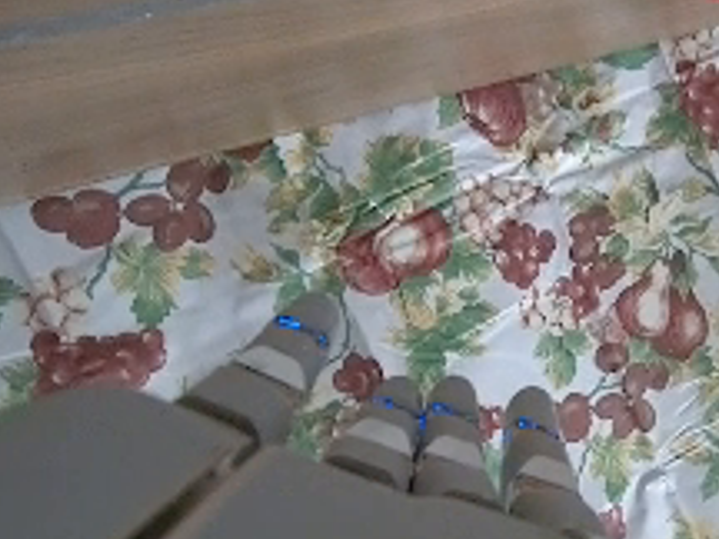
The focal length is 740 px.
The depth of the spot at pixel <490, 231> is 650 millimeters.
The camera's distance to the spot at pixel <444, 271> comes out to 639 millimeters.
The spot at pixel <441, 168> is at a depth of 650 millimeters.
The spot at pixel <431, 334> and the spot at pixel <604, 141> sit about 234 millimeters from each other.
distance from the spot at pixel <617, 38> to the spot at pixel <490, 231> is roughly 192 millimeters
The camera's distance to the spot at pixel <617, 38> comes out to 621 millimeters.
